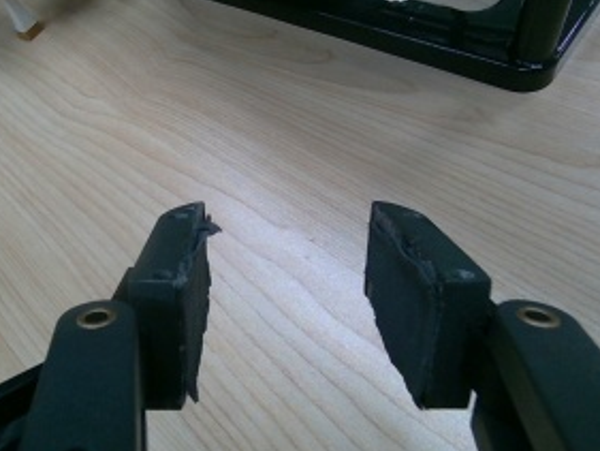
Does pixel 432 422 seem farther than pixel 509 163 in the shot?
No

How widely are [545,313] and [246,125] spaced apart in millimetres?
188

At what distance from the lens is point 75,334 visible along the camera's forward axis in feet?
0.207

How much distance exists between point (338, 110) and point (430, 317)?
0.171m

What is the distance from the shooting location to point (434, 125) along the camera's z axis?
216 millimetres

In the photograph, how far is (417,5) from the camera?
242 mm

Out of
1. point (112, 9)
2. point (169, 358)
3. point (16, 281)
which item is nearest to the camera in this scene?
point (169, 358)

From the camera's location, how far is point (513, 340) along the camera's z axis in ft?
0.221

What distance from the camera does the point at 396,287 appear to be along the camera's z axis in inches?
3.51

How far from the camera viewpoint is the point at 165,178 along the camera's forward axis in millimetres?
229

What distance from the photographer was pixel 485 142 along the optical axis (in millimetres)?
207

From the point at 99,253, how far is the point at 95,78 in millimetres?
132

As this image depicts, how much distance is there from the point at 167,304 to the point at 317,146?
0.533ft

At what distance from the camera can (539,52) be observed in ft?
0.670

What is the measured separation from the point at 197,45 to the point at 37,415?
0.872ft

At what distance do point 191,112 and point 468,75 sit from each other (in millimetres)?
141

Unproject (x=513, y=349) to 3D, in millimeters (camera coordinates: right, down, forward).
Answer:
(29, 17, 66)

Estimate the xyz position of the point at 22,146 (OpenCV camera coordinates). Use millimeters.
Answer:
(-167, -48, 262)

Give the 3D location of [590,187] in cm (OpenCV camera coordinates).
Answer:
(11.0, -1.5, 18.9)

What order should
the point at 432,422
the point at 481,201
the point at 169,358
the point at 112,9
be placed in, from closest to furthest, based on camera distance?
the point at 169,358 → the point at 432,422 → the point at 481,201 → the point at 112,9

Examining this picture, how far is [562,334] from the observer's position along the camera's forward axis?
0.069 m

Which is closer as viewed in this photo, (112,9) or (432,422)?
(432,422)

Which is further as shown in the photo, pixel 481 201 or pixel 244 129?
pixel 244 129
